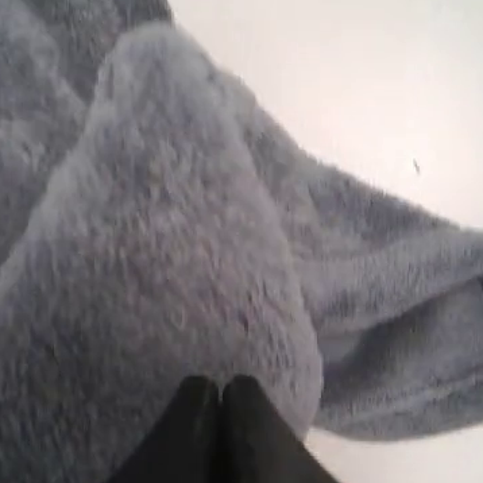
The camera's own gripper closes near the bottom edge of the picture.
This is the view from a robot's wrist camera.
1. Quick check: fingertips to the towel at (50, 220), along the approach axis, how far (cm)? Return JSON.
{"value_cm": 3.3}
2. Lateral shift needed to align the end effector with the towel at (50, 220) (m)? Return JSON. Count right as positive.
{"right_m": -0.034}
